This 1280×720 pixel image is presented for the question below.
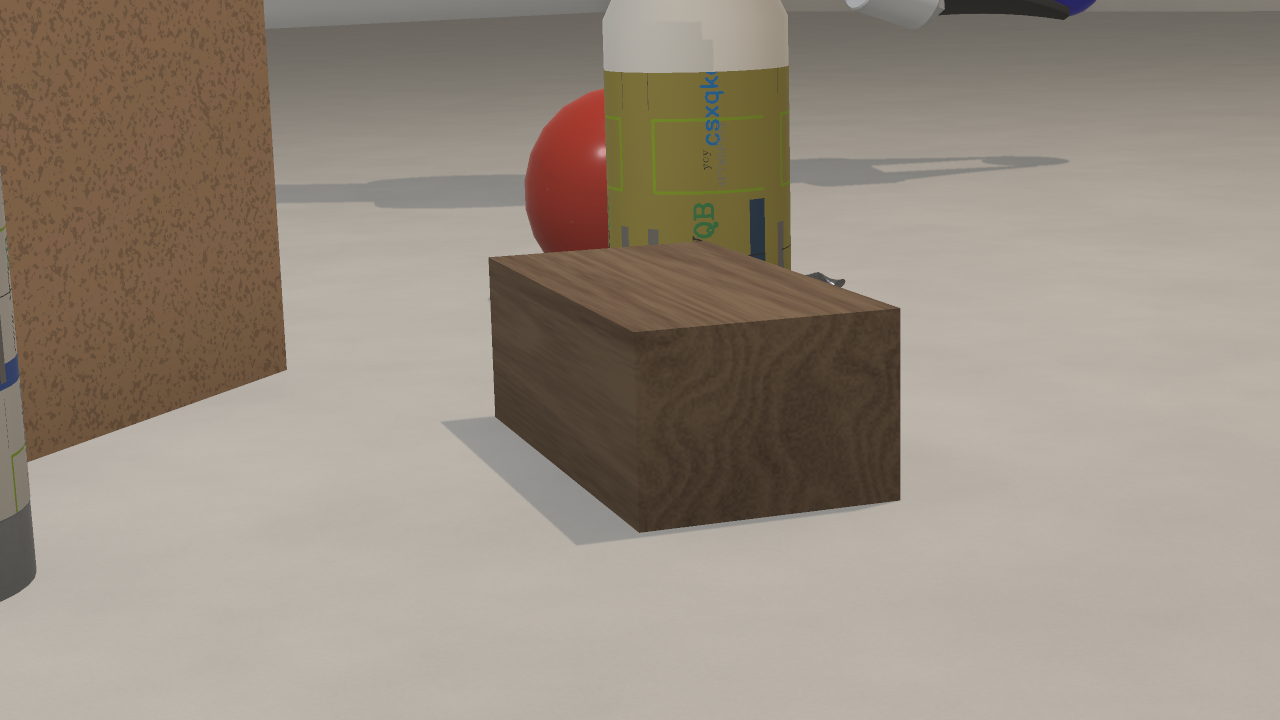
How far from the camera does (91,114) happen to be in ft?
1.58

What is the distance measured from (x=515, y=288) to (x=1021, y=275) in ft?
0.93

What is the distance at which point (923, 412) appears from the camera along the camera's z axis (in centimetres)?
49.4

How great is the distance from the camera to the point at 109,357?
0.49 m

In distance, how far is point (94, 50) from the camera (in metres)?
0.48

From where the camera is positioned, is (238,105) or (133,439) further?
(238,105)

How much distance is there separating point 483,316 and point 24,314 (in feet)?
0.67

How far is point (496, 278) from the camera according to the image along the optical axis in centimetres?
48.8

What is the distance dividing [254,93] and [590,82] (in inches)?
53.98

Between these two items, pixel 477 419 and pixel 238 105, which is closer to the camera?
pixel 477 419

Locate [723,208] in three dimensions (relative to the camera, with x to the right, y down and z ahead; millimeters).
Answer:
(23, -42, 541)

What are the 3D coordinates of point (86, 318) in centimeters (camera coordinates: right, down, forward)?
(-13.7, -1.0, 48.5)

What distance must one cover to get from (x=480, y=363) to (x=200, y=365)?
0.272 feet

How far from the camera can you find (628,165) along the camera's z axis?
1.793 feet

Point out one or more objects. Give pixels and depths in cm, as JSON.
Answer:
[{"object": "block", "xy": [698, 382], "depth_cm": 39.5}]

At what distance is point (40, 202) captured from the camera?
467 mm

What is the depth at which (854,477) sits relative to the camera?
0.41 meters
